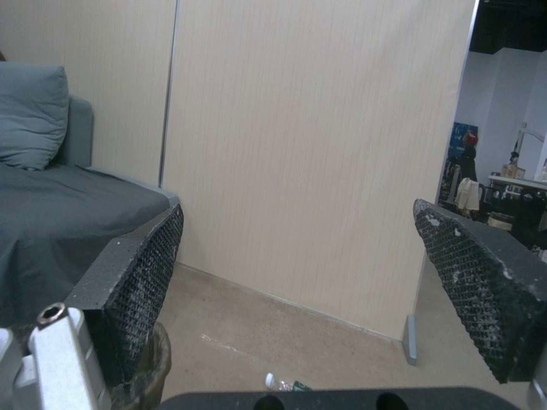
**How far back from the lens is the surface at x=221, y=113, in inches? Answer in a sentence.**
Measured from the camera, the surface at x=221, y=113 is 53.1 in away.

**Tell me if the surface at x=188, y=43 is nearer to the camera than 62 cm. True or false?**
false

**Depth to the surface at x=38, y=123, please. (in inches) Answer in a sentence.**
In this image, the depth of the surface at x=38, y=123 is roughly 49.9 in.

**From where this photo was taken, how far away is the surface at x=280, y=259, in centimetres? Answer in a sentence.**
Measured from the camera, the surface at x=280, y=259 is 138.7 cm away.

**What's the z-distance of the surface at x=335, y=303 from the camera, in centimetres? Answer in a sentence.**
From the viewpoint of this photo, the surface at x=335, y=303 is 136.6 cm away.

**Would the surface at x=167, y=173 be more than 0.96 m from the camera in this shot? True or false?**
true

